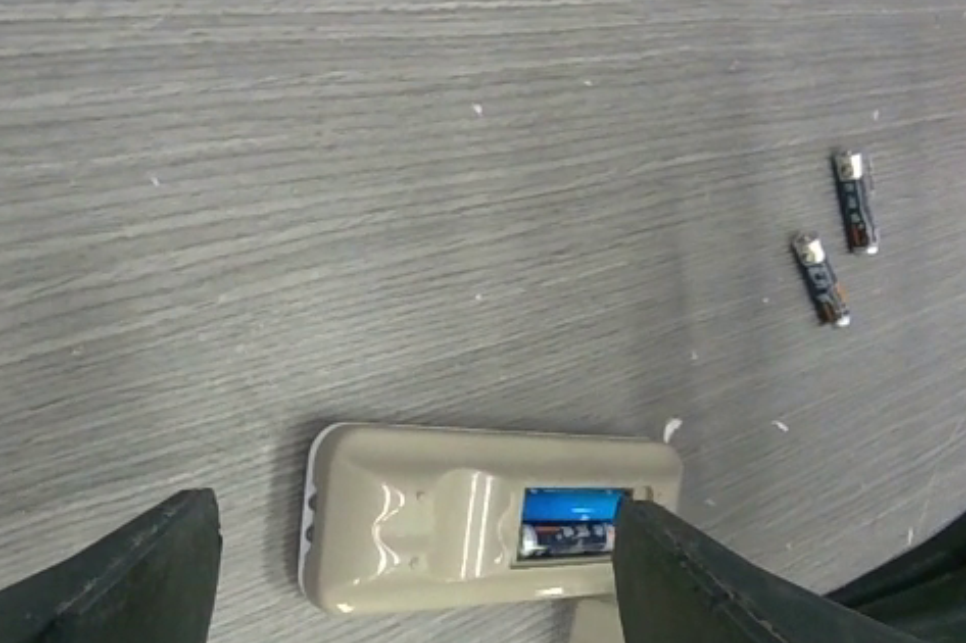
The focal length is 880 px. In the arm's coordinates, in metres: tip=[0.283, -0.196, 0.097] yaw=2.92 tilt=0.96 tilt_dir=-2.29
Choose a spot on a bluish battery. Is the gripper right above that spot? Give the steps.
Bluish battery: pixel (552, 505)
Where the gripper would land: (223, 462)
Error right in the image ~ 0.092 m
Error up in the image ~ -0.016 m
Image right, in the arm's axes = (cos(yaw), sin(yaw)) = (cos(2.92), sin(2.92)) = (-0.976, 0.220)
Image up, in the arm's axes = (-sin(yaw), cos(yaw)) = (-0.220, -0.976)
Move = error right * image right + error up * image up = 0.092 * (-0.976, 0.220) + (-0.016) * (-0.220, -0.976) = (-0.086, 0.036) m
New position = tip + move = (0.283, -0.196) + (-0.086, 0.036) = (0.197, -0.160) m
Length of the move = sqrt((-0.086)**2 + 0.036**2) = 0.093 m
Lined up (within 0.02 m)? 0.093 >= 0.02, so no
